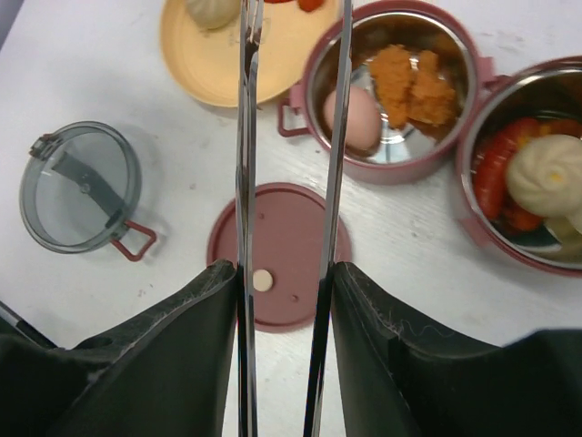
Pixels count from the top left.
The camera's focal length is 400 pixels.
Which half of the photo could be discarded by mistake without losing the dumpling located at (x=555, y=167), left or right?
left
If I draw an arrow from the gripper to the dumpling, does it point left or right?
right
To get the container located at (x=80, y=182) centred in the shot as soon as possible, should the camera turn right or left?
left
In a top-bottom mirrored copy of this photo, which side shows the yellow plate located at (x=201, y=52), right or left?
left
